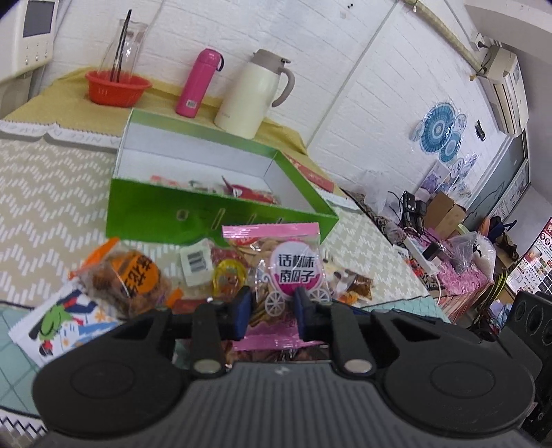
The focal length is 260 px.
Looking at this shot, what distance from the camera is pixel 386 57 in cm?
77.3

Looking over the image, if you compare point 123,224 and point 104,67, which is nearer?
point 123,224

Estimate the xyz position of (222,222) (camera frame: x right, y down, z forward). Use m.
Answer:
(-0.064, -0.007, 0.258)

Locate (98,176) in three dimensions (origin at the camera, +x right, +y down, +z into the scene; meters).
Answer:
(-0.238, -0.067, 0.261)

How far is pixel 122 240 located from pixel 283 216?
0.18 metres

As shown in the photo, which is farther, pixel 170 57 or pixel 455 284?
pixel 455 284

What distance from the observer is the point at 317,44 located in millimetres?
675

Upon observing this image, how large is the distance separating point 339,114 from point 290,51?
1.036 ft

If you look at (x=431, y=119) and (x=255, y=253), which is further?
(x=431, y=119)

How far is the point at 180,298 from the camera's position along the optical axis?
190 mm

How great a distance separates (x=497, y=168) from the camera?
5.666ft

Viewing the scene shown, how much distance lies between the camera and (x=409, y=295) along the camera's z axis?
42.7 centimetres

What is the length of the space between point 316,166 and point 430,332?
787 mm

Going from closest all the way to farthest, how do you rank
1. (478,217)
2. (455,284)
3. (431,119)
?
(455,284) → (431,119) → (478,217)

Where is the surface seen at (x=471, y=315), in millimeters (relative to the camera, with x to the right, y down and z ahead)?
(1561, 726, 1641)

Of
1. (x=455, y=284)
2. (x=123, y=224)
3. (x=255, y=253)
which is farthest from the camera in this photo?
(x=455, y=284)

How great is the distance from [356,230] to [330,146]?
0.55 metres

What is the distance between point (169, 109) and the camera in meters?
0.61

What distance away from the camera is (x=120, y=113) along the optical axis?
435 millimetres

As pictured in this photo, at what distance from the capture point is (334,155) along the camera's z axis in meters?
1.01

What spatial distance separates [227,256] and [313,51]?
2.508ft

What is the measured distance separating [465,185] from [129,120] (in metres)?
2.16

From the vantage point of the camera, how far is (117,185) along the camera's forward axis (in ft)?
0.58
